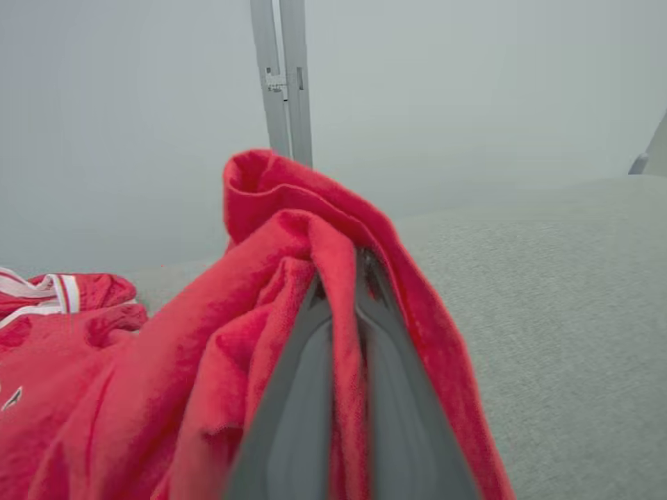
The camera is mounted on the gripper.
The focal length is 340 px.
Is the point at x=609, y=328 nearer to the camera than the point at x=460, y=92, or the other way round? The point at x=609, y=328
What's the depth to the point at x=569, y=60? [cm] 64.8 centimeters
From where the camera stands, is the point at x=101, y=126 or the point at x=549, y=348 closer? The point at x=549, y=348
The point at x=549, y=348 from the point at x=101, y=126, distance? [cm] 64.3 centimeters
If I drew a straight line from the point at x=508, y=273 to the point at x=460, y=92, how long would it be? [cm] 44.4 centimeters
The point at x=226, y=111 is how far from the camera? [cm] 54.7 centimeters
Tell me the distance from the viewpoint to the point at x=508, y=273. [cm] 33.8 centimeters
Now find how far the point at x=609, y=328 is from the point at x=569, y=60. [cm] 62.8 centimeters
